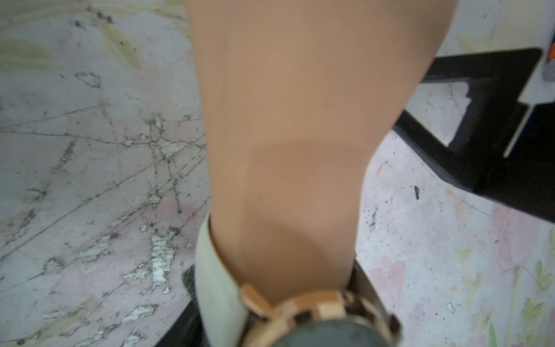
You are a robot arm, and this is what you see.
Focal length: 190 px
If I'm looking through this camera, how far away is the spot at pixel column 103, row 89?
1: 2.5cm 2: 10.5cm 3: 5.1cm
2

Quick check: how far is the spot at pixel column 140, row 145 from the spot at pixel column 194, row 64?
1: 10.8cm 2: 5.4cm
2

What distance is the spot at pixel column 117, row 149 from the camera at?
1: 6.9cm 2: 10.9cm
2

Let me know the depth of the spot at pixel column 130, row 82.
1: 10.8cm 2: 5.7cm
1

